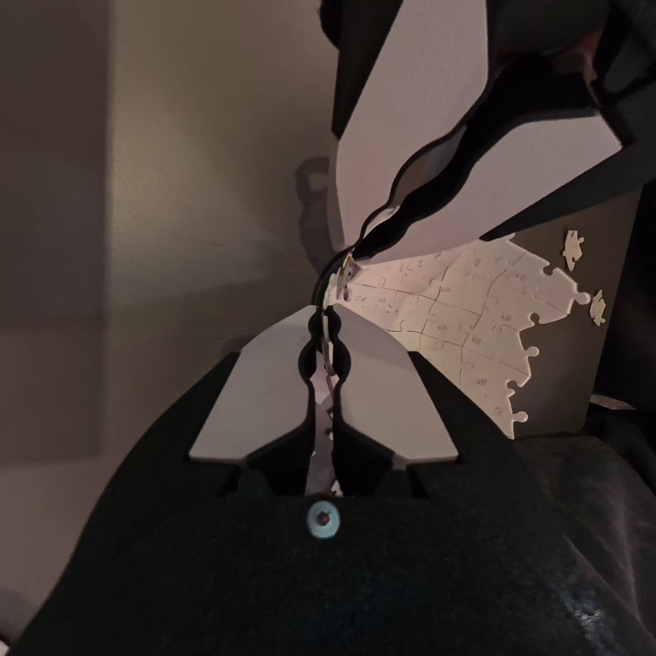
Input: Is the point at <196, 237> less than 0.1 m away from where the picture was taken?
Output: No
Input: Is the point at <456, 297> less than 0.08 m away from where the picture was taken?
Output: No
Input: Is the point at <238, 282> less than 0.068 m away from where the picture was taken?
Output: No
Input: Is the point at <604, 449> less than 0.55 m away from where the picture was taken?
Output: Yes
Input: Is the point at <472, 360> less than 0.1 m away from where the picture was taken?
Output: No
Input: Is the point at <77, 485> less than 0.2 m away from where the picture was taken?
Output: Yes
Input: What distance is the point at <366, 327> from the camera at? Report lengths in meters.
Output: 0.108
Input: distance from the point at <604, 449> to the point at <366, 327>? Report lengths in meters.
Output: 0.330
